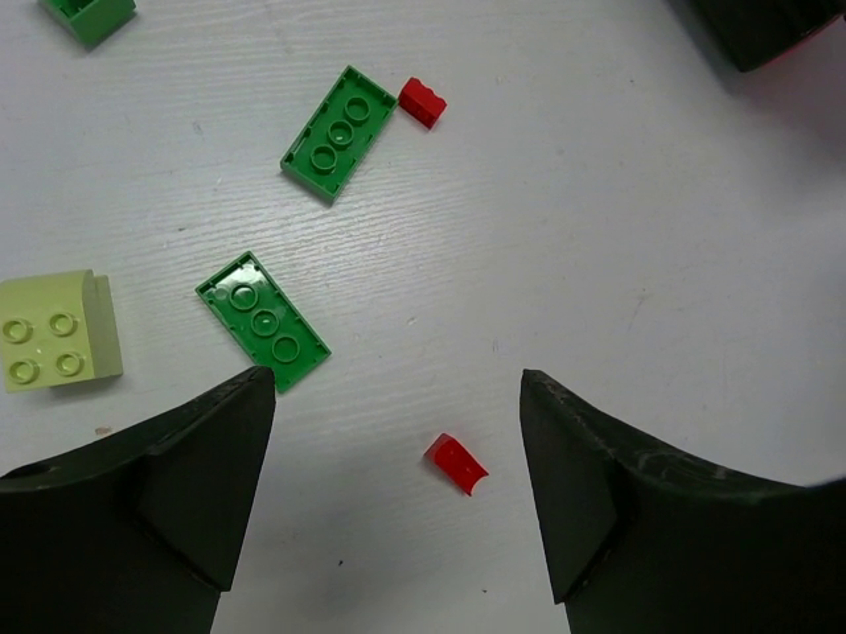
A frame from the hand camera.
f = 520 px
1. Which side of the red brick located at (458, 462) is the inner side, facing the yellow-green brick located at (53, 330), in the image, left or right?
(a) right (b) left
b
2. With pixel x growing to the right, is the x of the yellow-green brick located at (53, 330) minus the x of the red brick located at (458, 462) negative or positive?
(a) positive (b) negative
b
3. Scanning upward from the bottom edge of the image, which of the red brick located at (458, 462) or the yellow-green brick located at (53, 330) do you hit first?
(a) the yellow-green brick (b) the red brick
b
4. A caption banner slides in from one edge of the photo. From which edge, bottom or top, must it come to cover the red brick located at (458, 462) before the yellow-green brick located at (53, 330)?
(a) top (b) bottom
b
